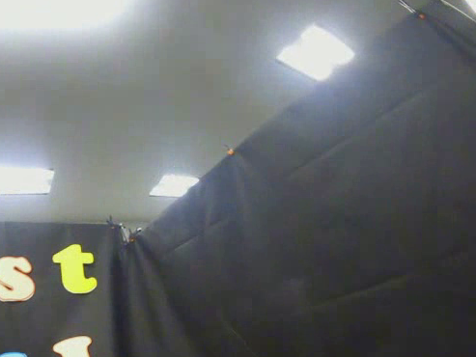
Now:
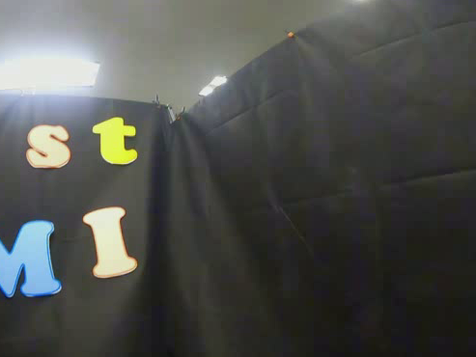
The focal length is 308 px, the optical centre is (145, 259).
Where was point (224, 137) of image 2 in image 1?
[176, 262]
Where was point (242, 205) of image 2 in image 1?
[198, 327]
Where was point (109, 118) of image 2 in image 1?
[67, 245]
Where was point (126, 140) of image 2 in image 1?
[86, 268]
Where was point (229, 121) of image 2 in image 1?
[179, 246]
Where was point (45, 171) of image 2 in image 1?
[13, 304]
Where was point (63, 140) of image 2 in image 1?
[26, 272]
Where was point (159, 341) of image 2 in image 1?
out of view
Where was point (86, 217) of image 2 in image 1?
[56, 347]
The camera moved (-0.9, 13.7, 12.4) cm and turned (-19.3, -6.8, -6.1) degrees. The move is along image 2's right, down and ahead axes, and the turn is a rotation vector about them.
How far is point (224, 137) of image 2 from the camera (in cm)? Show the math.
Match in image 1: (176, 262)
Lens distortion: too large to triangulate
Depth ≈ 104.7 cm
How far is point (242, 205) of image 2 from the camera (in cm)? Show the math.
Match in image 1: (198, 327)
Lens distortion: too large to triangulate
Depth ≈ 95.9 cm
